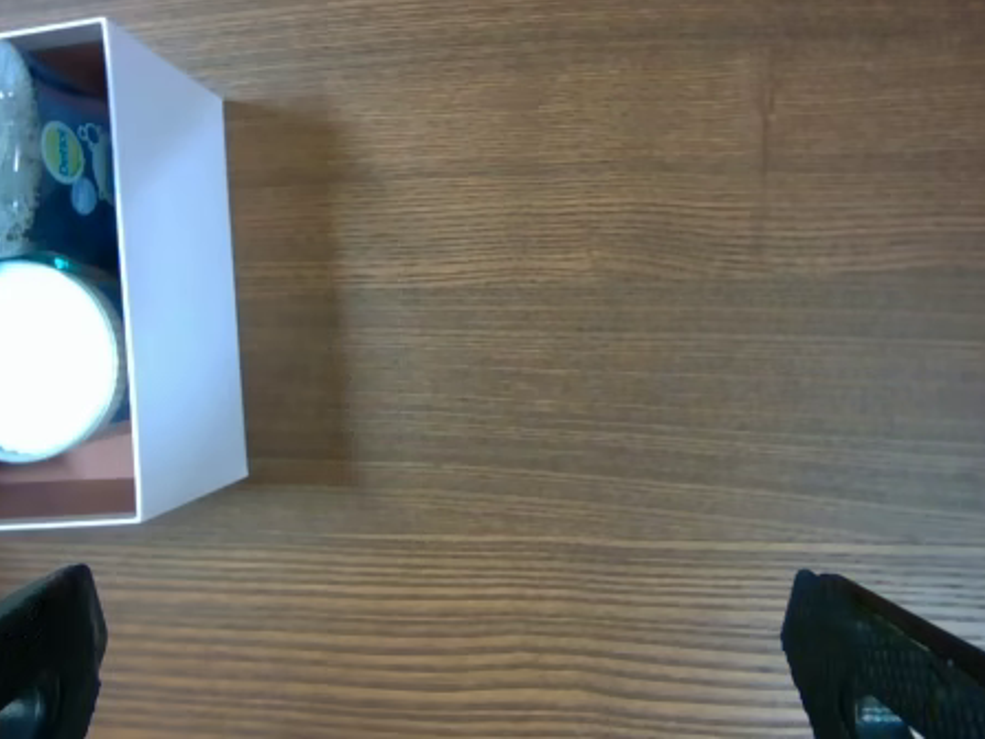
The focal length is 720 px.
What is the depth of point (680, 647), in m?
0.33
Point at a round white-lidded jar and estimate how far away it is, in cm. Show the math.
Location: (25, 333)
Edges: (28, 262), (28, 460)
Apparent span = 460 - 262 = 198 px
Real span ≈ 7.9 cm
Depth = focal length × real span / apparent span = 720 × 7.9 / 198 = 28.7 cm
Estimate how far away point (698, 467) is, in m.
0.32
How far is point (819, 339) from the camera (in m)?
0.32
